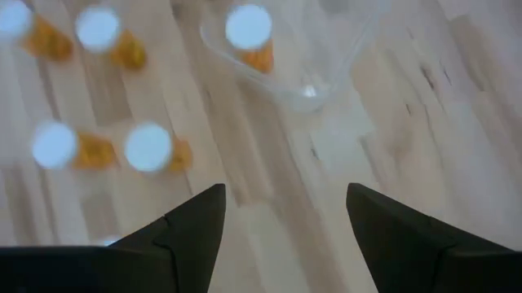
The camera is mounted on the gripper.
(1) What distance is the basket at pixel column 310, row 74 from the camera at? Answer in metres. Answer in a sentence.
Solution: The range from the camera to the basket at pixel column 310, row 74 is 0.314 m.
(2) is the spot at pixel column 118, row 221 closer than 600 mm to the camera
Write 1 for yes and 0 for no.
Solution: 1
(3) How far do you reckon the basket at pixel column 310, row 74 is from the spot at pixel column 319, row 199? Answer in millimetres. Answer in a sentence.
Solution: The distance separating the basket at pixel column 310, row 74 and the spot at pixel column 319, row 199 is roughly 146 mm.
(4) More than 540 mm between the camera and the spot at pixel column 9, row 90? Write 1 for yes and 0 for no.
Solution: 0
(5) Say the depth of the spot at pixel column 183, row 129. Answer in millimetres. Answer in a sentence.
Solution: Relative to the camera, the spot at pixel column 183, row 129 sits at a depth of 317 mm.
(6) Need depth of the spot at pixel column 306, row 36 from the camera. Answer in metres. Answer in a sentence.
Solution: The z-distance from the camera to the spot at pixel column 306, row 36 is 0.321 m.
